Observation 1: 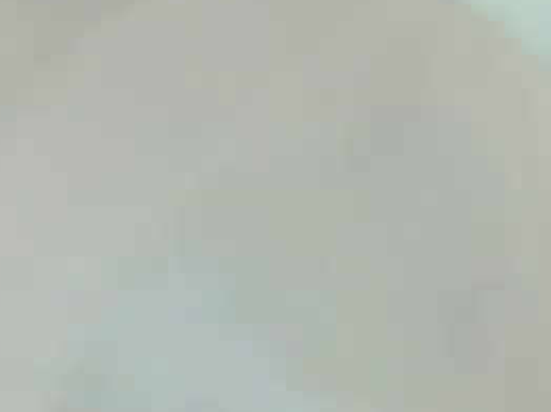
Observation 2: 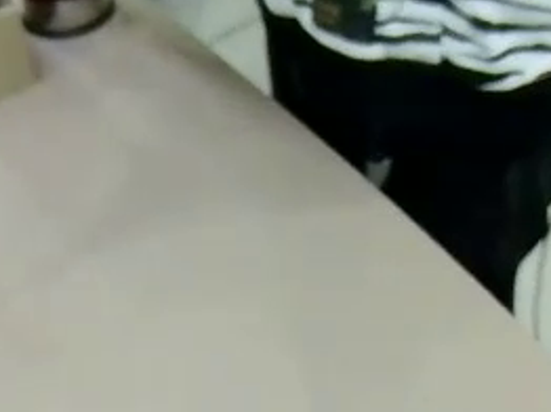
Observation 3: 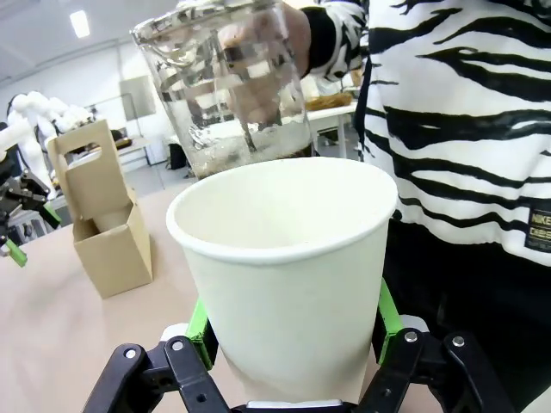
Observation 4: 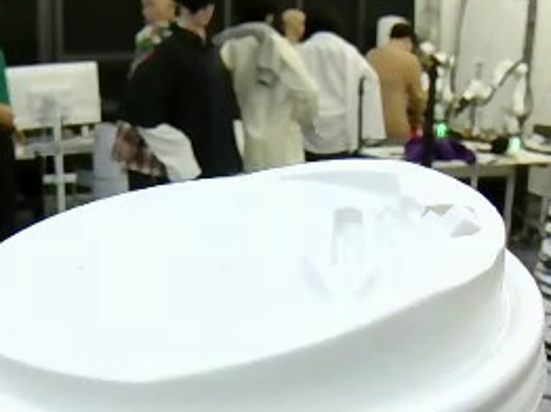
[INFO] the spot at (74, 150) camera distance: 208.9 inches
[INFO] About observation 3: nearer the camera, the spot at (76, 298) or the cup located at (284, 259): the cup located at (284, 259)
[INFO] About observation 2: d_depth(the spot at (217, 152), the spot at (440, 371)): 5.5 inches
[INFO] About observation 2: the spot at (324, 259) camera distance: 22.0 inches
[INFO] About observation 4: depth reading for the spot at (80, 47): 263.3 inches
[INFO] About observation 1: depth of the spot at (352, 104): 14.5 inches
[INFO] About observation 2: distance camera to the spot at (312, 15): 23.8 inches
